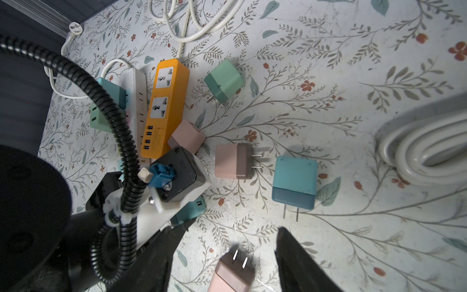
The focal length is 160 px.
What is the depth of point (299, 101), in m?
0.21
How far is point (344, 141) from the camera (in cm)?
17.9
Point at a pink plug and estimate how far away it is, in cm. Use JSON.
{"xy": [233, 274], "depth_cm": 17.8}
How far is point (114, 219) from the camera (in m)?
0.12
